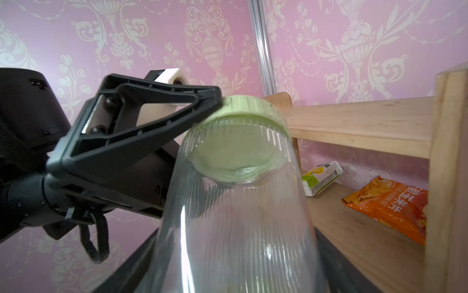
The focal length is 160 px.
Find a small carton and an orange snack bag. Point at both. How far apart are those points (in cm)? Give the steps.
Small carton: pixel (324, 174), depth ≈ 44.9 cm
Orange snack bag: pixel (394, 203), depth ≈ 30.1 cm
Offset in the image plane ≈ 5.2 cm
Depth offset = 44.9 - 30.1 = 14.8 cm
Straight-line distance = √(offset in the image plane² + depth offset²) = √(5.2² + 14.8²) = 15.7 cm
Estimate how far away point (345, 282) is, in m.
0.063
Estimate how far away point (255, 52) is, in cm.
66.0
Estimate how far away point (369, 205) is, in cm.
32.2
